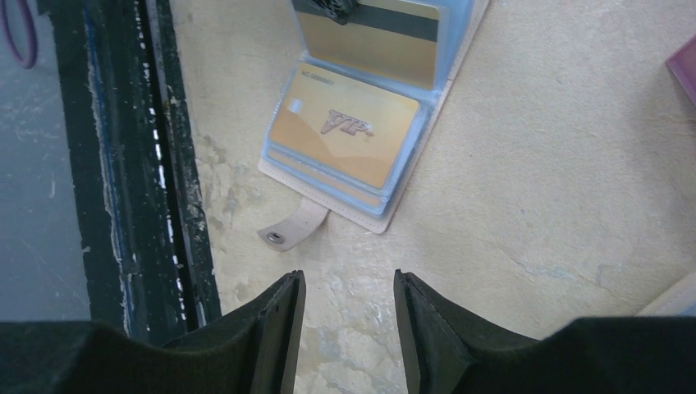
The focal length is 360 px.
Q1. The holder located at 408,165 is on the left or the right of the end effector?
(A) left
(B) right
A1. (B) right

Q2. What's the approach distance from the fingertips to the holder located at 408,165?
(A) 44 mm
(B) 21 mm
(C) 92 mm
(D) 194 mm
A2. (C) 92 mm

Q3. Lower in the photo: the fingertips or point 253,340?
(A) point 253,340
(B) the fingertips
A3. (A) point 253,340

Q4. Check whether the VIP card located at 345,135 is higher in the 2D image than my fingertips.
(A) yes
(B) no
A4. (A) yes

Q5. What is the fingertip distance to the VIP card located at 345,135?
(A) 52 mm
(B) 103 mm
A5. (B) 103 mm

